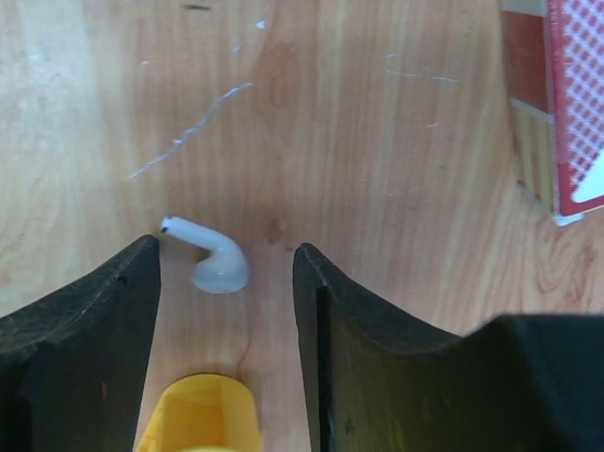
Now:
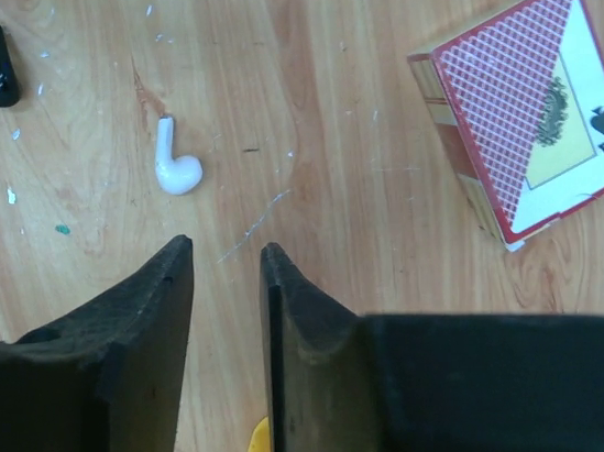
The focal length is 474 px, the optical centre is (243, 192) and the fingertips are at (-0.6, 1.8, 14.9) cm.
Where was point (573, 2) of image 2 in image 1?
out of view
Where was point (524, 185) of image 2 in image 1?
out of view
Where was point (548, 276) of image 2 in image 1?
[587, 258]
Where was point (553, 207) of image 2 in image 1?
out of view
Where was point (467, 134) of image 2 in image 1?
[556, 35]
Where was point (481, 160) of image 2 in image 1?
[565, 82]
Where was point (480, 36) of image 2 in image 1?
out of view
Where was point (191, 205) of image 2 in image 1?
[93, 84]
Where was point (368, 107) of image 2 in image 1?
out of view
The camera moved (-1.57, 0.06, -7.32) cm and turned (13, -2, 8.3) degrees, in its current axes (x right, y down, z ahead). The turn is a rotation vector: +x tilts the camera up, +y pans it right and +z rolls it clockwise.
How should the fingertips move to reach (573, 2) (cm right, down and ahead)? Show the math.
In image 1: out of view, so can't triangulate
Depth by eye: about 18.1 cm
Right of the camera: about 12.8 cm
Down from the camera: about -7.3 cm
Offset = (right, down, depth) - fingertips = (12.8, -7.3, 18.1) - (-0.6, 1.8, 14.9) = (13.4, -9.1, 3.2) cm
Between the fingers? no
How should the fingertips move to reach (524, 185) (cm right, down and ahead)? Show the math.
In image 1: out of view, so can't triangulate
Depth by eye: about 19.5 cm
Right of the camera = (x - centre x) * depth / focal length = (524 - 243) * 19.5 / 474 = 11.6 cm
Down from the camera = (y - centre y) * depth / focal length = (185 - 192) * 19.5 / 474 = -0.3 cm
Offset = (right, down, depth) - fingertips = (11.6, -0.3, 19.5) - (-0.6, 1.8, 14.9) = (12.2, -2.1, 4.6) cm
Between the fingers? no
